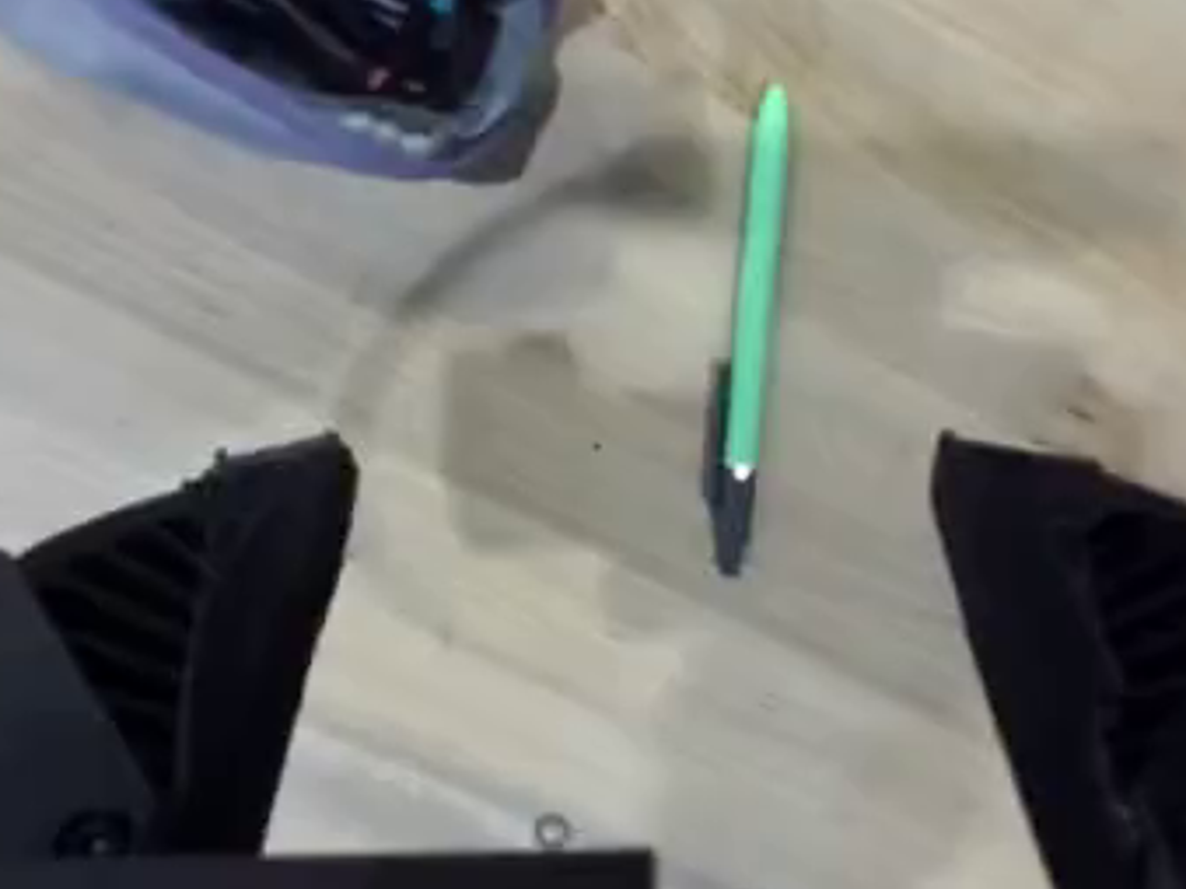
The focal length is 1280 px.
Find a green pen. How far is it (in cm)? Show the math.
Pixel: (739, 376)
Edges: (719, 564), (774, 84)
Size in pixels = √((774 - 719)² + (564 - 84)²) = 483 px
Actual size ≈ 14.4 cm
Depth = focal length · actual size / size in pixels = 1280 · 14.4 / 483 = 38.2 cm
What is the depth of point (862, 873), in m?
0.41
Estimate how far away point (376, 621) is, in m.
0.39
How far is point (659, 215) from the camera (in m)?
0.38
